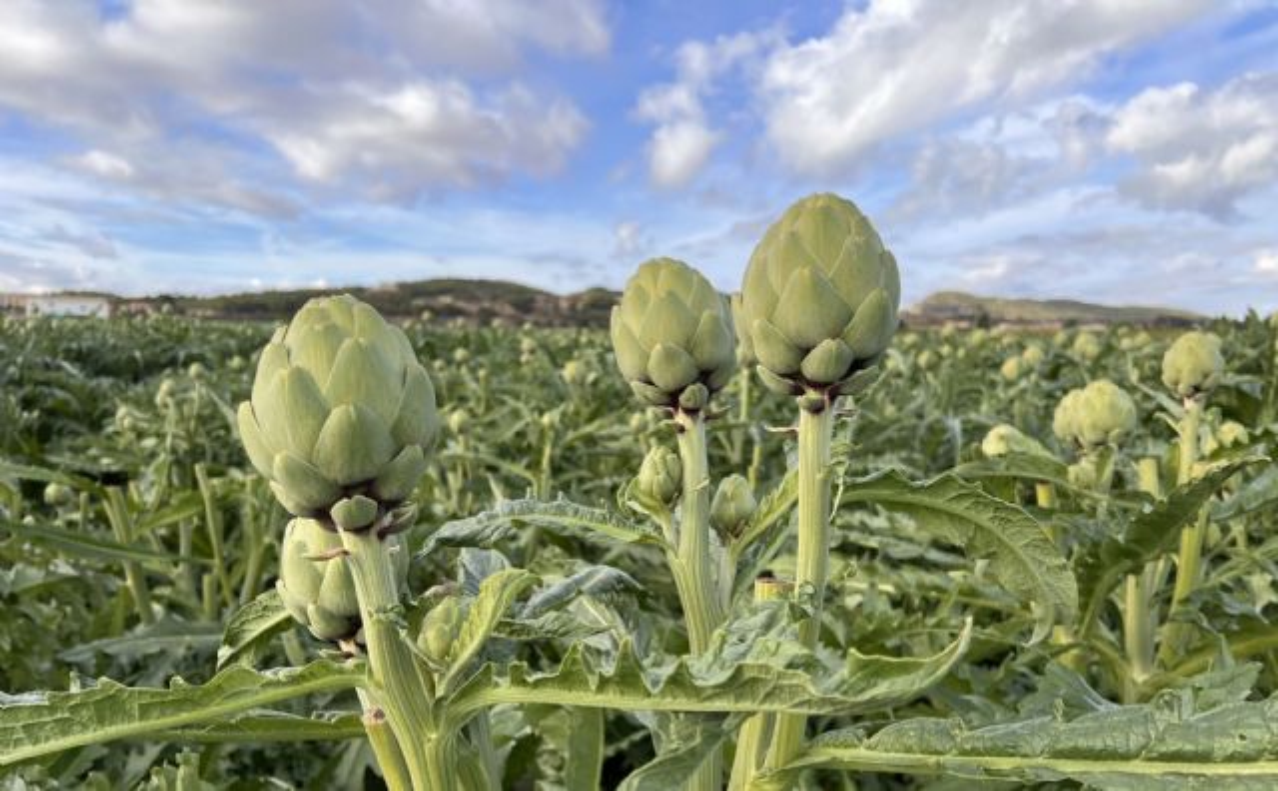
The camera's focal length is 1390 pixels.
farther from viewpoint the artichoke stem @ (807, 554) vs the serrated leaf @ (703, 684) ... artichoke stem
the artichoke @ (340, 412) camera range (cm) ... 62.2
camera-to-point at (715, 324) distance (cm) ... 78.5
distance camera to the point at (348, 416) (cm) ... 62.3
